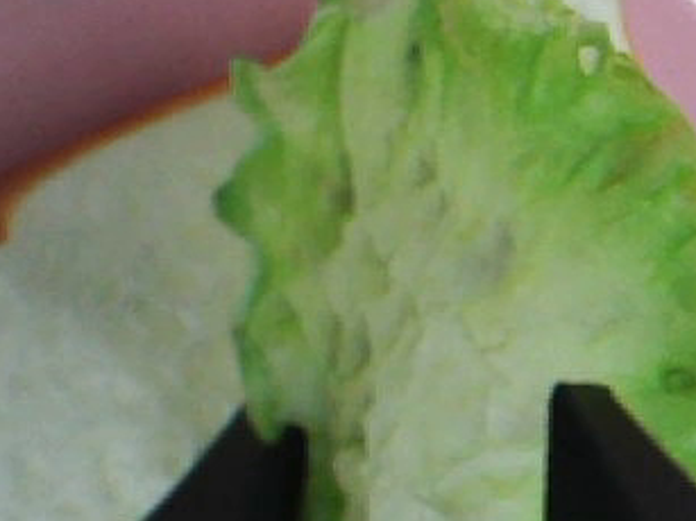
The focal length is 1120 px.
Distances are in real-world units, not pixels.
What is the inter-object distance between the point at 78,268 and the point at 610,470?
0.256 ft

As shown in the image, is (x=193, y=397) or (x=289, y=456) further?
(x=193, y=397)

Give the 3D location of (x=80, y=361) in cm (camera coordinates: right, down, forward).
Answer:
(-3.4, 1.3, 14.8)

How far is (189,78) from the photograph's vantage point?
16.7 centimetres

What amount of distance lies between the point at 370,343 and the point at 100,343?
0.055 metres

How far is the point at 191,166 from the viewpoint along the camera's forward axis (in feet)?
0.486

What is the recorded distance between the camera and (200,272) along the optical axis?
147mm

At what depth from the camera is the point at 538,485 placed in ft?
0.426

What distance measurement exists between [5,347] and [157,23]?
2.03 inches

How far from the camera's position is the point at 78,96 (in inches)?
6.40

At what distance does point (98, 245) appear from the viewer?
0.147m

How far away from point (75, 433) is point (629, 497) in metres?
0.082

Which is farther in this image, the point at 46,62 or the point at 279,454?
the point at 46,62

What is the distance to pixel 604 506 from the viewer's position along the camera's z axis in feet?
0.309

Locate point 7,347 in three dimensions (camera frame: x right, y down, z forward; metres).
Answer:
(-0.043, 0.011, 0.147)

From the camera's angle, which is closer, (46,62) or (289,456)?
(289,456)

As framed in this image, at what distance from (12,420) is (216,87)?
0.051 meters

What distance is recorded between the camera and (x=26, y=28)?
158 millimetres

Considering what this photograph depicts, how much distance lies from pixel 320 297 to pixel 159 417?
0.175ft

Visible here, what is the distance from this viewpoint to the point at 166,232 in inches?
5.78

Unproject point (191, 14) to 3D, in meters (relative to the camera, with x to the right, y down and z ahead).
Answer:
(-0.023, -0.037, 0.166)
